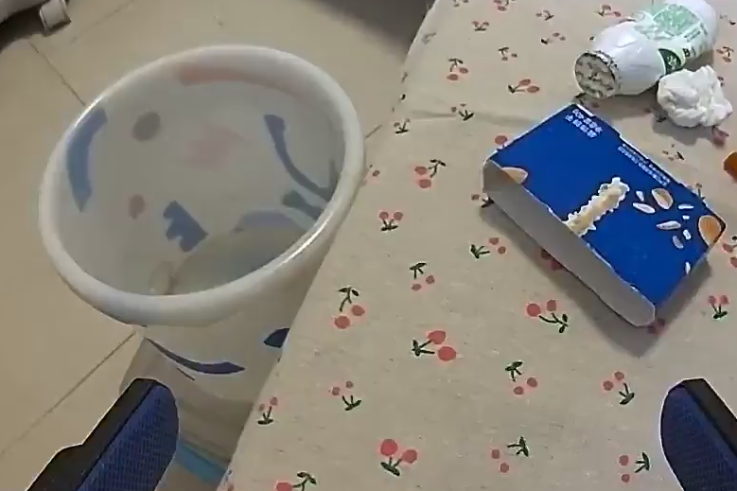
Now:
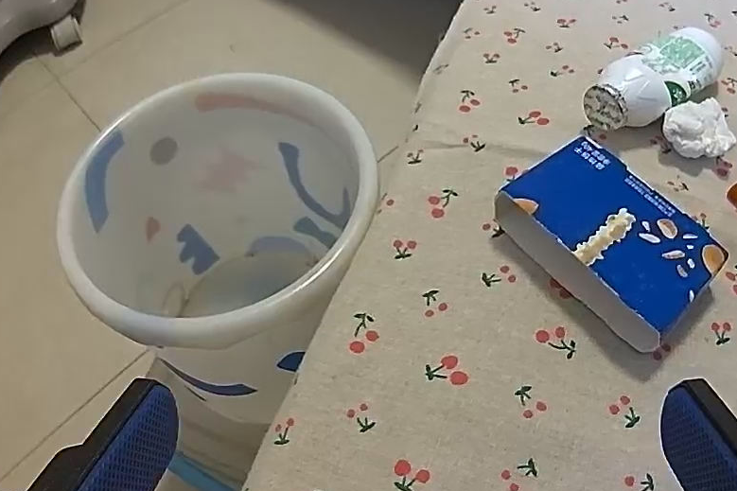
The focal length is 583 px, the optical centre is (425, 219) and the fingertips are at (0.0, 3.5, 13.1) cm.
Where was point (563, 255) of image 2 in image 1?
[554, 226]
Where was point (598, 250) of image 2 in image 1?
[590, 221]
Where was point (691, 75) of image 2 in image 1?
[685, 42]
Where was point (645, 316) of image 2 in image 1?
[640, 289]
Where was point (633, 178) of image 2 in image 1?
[626, 146]
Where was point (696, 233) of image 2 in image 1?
[692, 203]
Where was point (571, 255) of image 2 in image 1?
[563, 226]
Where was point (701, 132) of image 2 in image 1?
[696, 101]
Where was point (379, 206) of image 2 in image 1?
[365, 177]
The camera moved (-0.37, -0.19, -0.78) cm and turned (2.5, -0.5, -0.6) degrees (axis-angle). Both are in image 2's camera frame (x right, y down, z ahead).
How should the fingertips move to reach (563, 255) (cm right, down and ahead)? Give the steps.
Same point in image 1: (554, 226)
Lens distortion: small
Corrected for the turn = (554, 226) rotated by (-2.5, 0.5, 0.6) degrees = (559, 253)
Parallax in x = 559 - 563 = -4 px, too small to triangulate
Depth ~ 22.8 cm
Right of the camera = (x - centre x) * depth / focal length = (563 - 425) * 22.8 / 583 = 5.4 cm
Down from the camera = (y - centre y) * depth / focal length = (255 - 219) * 22.8 / 583 = 1.4 cm
Offset = (right, down, depth) - fingertips = (5.4, 1.4, 22.8) - (0.0, 3.5, 13.1) = (5.4, -2.1, 9.7) cm
Is that point where the fingertips would close? no
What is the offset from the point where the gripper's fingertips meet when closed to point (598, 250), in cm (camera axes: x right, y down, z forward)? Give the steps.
Same point in image 1: (590, 221)
Lens distortion: small
Corrected for the turn = (590, 221) rotated by (-2.5, 0.5, 0.6) degrees = (596, 248)
Parallax in x = 596 - 598 = -2 px, too small to triangulate
Depth ~ 22.4 cm
Right of the camera ~ 6.8 cm
Down from the camera ~ 1.2 cm
Offset = (right, down, depth) - fingertips = (6.8, 1.2, 22.4) - (0.0, 3.5, 13.1) = (6.8, -2.3, 9.3) cm
Is that point where the fingertips would close? no
